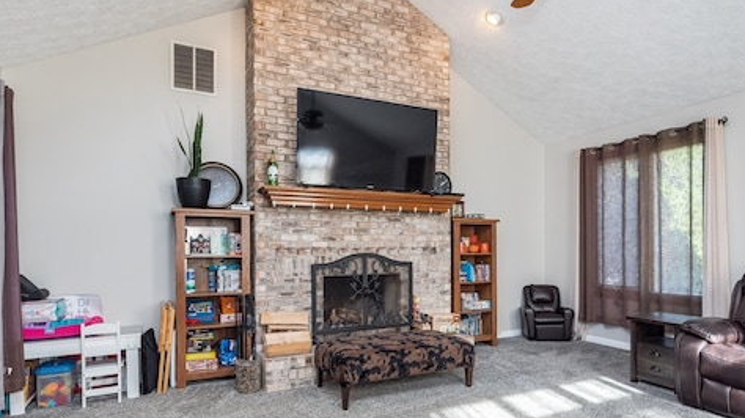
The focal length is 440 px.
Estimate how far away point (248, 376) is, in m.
3.58
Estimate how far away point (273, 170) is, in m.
3.92
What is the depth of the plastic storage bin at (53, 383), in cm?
329.3
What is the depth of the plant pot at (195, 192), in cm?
373.6
